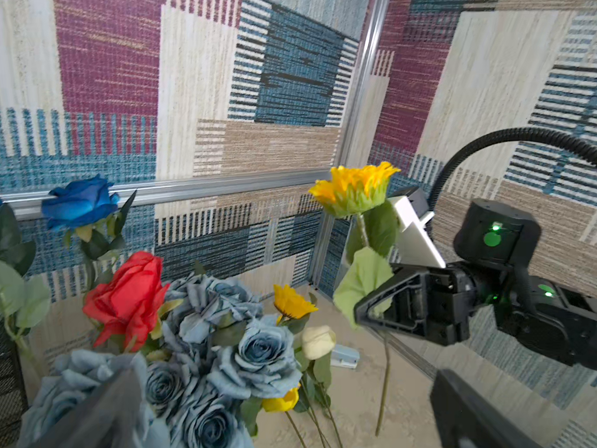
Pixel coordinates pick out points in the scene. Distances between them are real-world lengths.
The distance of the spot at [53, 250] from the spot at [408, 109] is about eighty-one centimetres.
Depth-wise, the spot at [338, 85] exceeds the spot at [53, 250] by thirty-two centimetres.
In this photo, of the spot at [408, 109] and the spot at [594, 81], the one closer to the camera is the spot at [594, 81].
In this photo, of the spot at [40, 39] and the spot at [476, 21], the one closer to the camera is the spot at [40, 39].
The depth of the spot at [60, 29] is thirty-seven centimetres.
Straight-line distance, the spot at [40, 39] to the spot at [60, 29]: three centimetres.
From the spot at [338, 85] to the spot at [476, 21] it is thirty-three centimetres.
